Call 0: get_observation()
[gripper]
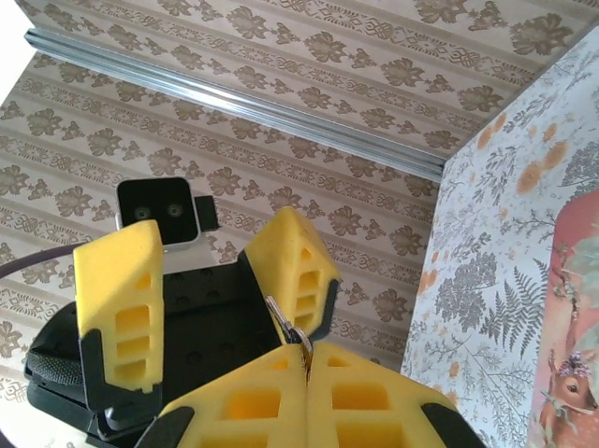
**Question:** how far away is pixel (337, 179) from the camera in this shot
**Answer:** Pixel (337, 179) sits about 31.7 inches away.

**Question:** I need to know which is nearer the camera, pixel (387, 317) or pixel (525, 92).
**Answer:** Should be pixel (525, 92).

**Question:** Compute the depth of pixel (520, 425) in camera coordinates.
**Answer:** I'd say 12.6 inches.

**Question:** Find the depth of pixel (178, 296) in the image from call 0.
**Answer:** I'd say 7.4 inches.

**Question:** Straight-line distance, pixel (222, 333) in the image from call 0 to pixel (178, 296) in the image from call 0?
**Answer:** About 1.2 inches apart.

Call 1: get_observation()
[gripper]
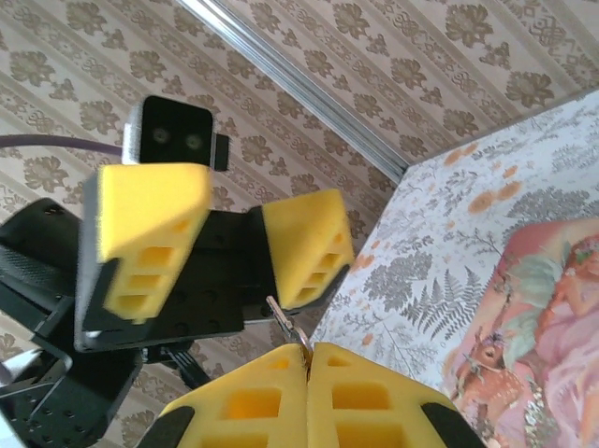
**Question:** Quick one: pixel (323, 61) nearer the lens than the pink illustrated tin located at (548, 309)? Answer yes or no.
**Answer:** No.

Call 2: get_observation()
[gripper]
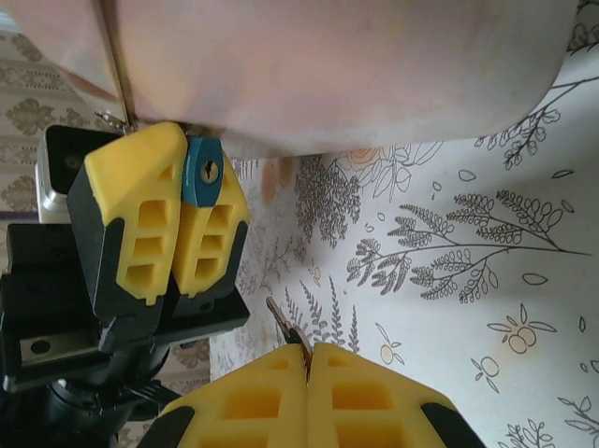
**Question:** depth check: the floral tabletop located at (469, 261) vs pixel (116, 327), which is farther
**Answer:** It's pixel (116, 327).

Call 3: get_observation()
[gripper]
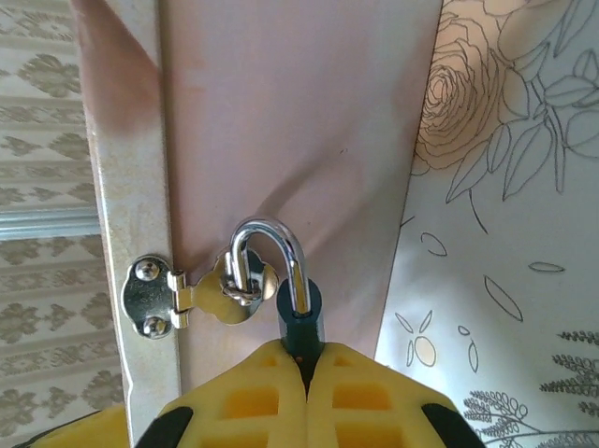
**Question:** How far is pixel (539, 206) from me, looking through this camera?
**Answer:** 3.0 inches.

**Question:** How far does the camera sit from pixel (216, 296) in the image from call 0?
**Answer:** Looks like 7.7 inches.

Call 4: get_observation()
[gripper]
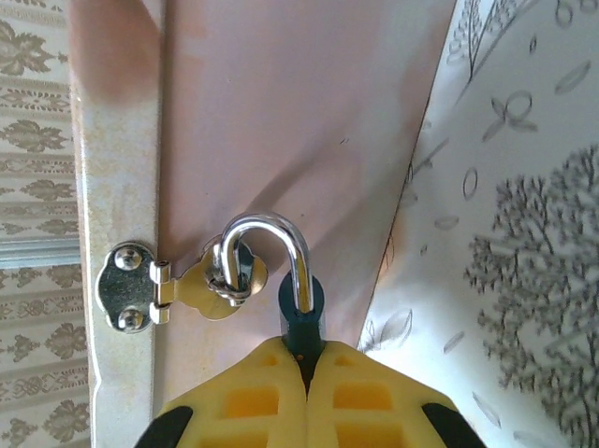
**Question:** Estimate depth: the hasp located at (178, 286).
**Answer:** Approximately 3.5 inches.

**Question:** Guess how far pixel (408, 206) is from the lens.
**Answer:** 4.4 inches or so.

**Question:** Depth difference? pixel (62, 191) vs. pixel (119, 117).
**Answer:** Estimated 20.5 inches.

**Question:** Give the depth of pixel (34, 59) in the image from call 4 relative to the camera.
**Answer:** Looks like 14.4 inches.

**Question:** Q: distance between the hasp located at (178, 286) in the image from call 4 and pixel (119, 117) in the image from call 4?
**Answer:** Roughly 1.6 inches.

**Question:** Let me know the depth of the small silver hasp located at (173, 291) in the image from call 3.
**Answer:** Roughly 3.7 inches from the viewpoint.

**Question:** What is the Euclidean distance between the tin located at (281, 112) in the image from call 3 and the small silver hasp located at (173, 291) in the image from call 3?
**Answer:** Looks like 2.1 inches.

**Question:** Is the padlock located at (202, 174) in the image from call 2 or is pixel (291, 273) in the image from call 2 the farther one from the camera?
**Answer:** I think pixel (291, 273) in the image from call 2.

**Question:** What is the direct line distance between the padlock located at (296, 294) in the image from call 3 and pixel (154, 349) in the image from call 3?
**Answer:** Around 1.7 inches.

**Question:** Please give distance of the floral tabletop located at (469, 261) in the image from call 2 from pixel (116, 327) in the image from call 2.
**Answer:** They're about 4.9 inches apart.

